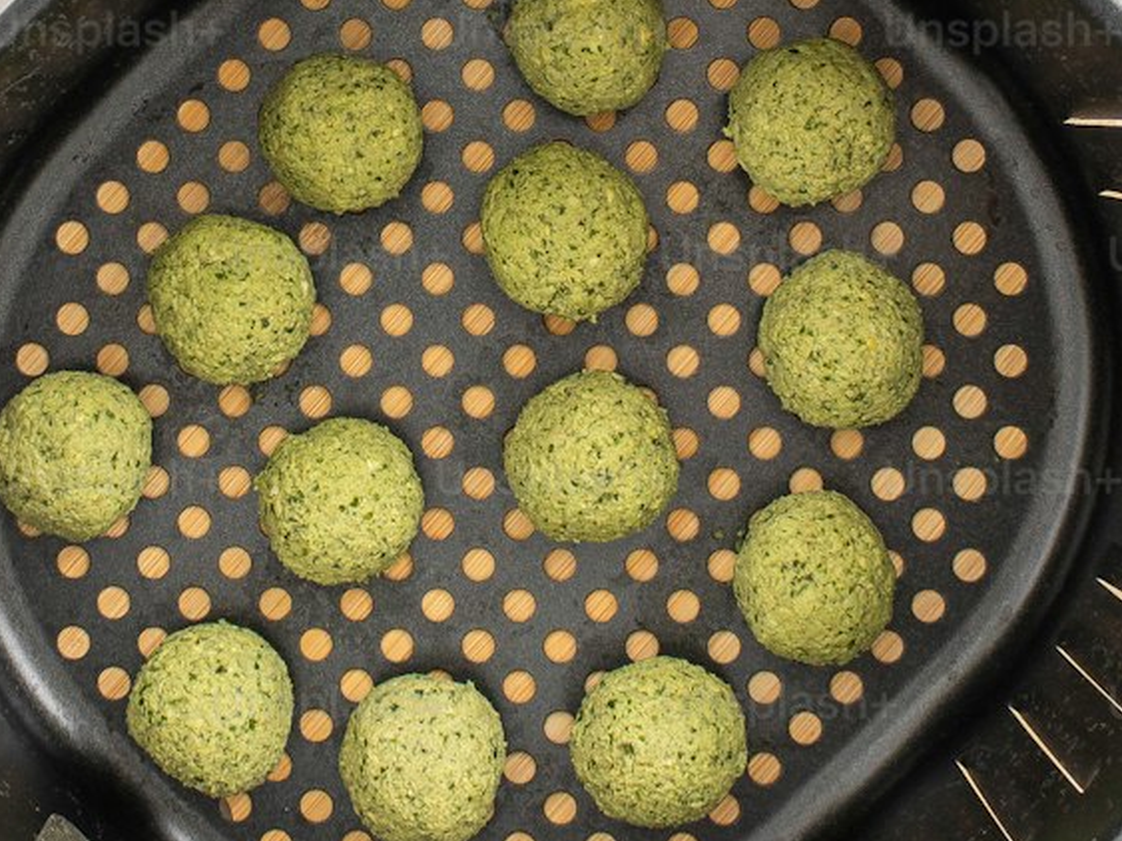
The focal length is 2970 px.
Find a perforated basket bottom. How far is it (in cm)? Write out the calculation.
Location: (493, 359)
Edge pixels: (108, 782), (949, 46)
Apparent size = sqrt((949 - 108)^2 + (782 - 46)^2) = 1118 px
Real size ≈ 21.0 cm
Distance = focal length * real size / apparent size = 2970 * 21.0 / 1118 = 55.8 cm
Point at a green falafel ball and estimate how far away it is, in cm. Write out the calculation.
Location: (564, 232)
Edge pixels: (507, 162), (620, 303)
Apparent size = sqrt((620 - 507)^2 + (303 - 162)^2) = 181 px
Real size ≈ 3.3 cm
Distance = focal length * real size / apparent size = 2970 * 3.3 / 181 = 54.1 cm
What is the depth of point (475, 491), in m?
0.557
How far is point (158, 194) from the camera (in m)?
0.560
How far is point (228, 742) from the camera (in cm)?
53.9
